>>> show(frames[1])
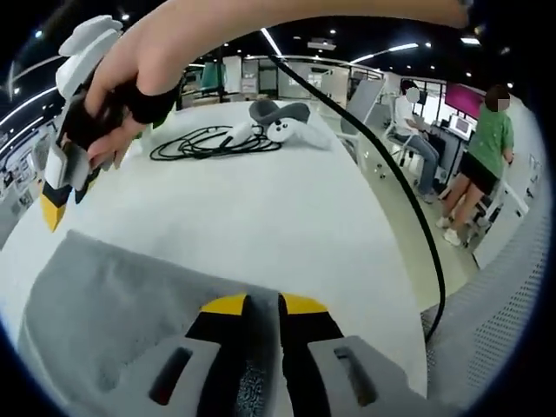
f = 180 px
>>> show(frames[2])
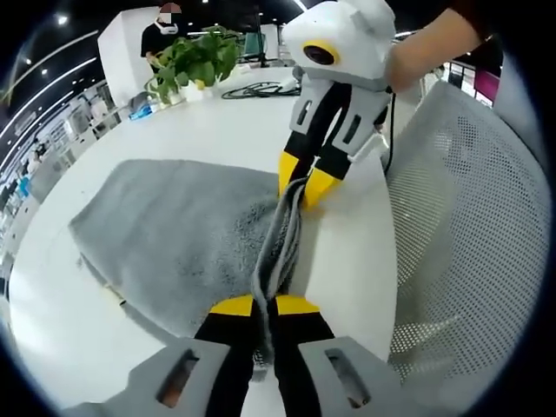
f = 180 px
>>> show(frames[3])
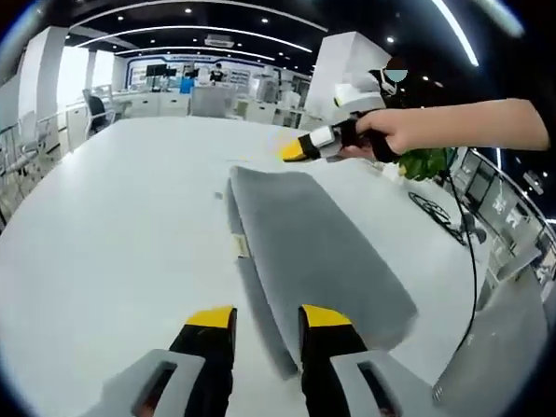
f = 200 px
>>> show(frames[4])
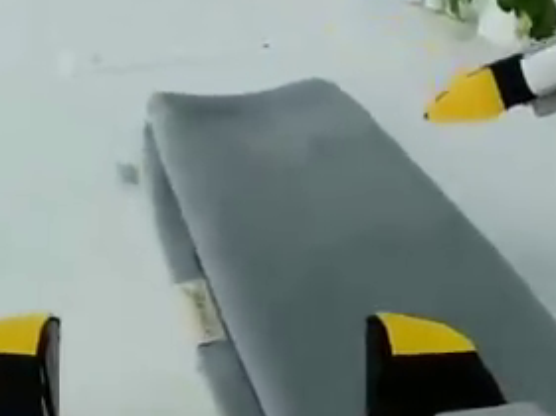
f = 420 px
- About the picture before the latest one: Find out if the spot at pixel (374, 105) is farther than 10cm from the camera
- yes
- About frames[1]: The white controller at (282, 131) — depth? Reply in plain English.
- I'd say 35.1cm.
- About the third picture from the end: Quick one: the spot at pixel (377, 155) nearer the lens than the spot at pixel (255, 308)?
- no
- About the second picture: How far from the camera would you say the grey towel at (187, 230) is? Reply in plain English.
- About 16.1cm from the camera.
